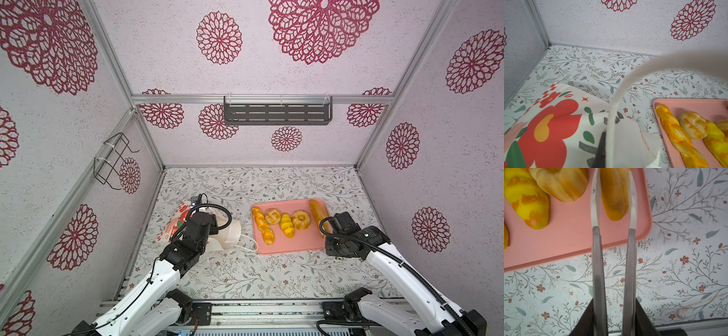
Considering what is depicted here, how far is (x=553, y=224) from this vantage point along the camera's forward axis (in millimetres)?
193

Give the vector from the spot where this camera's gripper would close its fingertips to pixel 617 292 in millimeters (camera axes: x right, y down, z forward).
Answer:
(7, 39, 122)

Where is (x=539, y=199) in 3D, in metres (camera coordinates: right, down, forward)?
(-0.136, -0.088, 0.163)

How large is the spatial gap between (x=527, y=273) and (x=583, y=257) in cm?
13.0

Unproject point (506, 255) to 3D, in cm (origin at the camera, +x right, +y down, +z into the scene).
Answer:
(-23.4, 0.8, 19.9)

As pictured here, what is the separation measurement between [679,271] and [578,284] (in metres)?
0.229

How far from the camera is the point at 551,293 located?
0.215 meters

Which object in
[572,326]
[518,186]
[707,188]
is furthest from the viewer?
[572,326]

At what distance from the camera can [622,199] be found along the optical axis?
0.507 feet

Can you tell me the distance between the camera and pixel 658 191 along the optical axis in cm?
19.1

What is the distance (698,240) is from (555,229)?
30.6 cm

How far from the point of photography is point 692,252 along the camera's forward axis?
0.684 feet

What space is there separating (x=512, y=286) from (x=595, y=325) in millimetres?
263

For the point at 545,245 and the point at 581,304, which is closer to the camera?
the point at 545,245

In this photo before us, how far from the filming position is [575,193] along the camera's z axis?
16.6 centimetres

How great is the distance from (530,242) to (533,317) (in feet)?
0.548

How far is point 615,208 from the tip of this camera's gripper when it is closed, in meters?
0.135

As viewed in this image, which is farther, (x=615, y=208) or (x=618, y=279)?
(x=618, y=279)

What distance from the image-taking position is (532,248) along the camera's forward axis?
0.651 feet

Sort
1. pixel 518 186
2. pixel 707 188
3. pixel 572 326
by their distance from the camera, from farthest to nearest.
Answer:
pixel 572 326
pixel 707 188
pixel 518 186

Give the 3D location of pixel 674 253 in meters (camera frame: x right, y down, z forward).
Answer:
(0.129, 0.003, 0.208)

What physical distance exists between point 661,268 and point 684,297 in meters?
0.088

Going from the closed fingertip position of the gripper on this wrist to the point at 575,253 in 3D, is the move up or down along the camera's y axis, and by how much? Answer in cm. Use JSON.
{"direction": "up", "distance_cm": 4.6}

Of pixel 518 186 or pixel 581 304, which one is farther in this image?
pixel 581 304

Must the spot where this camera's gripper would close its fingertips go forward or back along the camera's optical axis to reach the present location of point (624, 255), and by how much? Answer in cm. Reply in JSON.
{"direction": "forward", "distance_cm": 11.2}

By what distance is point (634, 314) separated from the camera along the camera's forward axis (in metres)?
0.073

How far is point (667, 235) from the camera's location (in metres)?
0.203
